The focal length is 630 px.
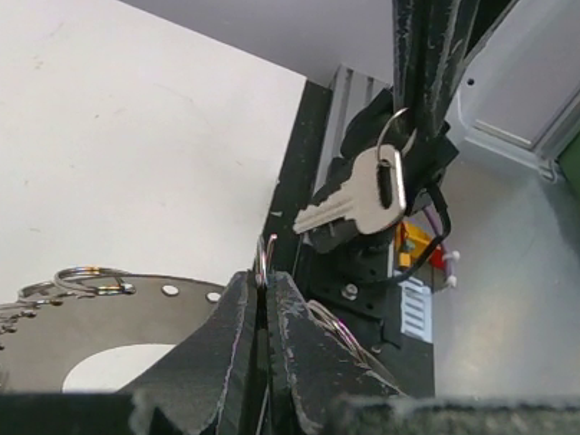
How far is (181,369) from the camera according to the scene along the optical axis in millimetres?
88

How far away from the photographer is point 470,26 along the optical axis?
18.1cm

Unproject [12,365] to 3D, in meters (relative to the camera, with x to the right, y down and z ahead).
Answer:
(-0.083, 0.044, 0.184)

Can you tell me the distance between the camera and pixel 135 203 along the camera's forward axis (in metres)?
0.514

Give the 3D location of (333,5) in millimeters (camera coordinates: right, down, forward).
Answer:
(52, -256, 749)

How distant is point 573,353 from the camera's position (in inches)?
22.91

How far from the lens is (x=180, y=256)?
49.2 cm

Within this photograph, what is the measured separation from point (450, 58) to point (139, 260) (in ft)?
1.153

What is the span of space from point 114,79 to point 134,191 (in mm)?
155

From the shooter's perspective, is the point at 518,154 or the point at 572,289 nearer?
the point at 572,289

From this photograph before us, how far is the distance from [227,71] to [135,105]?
0.139 metres

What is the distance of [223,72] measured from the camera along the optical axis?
2.270 ft

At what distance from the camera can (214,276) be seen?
49.0cm

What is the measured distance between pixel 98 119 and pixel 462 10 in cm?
45.5

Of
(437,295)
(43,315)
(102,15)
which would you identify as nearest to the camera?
(43,315)

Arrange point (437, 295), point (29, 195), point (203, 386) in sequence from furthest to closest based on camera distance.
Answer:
point (437, 295), point (29, 195), point (203, 386)

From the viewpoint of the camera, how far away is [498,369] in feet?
1.757

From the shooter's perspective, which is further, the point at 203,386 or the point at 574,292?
the point at 574,292

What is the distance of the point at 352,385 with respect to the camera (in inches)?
3.22

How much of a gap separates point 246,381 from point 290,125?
591 millimetres

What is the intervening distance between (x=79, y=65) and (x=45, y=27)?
65 mm

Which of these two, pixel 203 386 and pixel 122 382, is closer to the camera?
pixel 203 386

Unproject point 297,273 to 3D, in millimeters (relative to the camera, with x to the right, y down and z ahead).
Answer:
(6, 47, 523)
